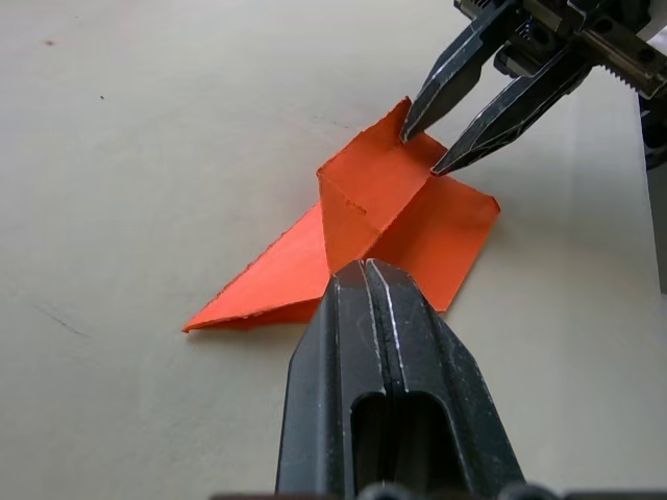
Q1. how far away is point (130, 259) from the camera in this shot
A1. Looks like 5.7 inches.

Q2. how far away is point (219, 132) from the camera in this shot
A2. Looks like 7.8 inches.

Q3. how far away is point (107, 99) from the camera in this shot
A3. Looks like 7.4 inches.

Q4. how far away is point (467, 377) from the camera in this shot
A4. Looks like 2.5 inches.

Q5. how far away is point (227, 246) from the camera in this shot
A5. Looks like 6.3 inches.

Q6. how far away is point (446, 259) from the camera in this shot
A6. Looks like 7.1 inches.

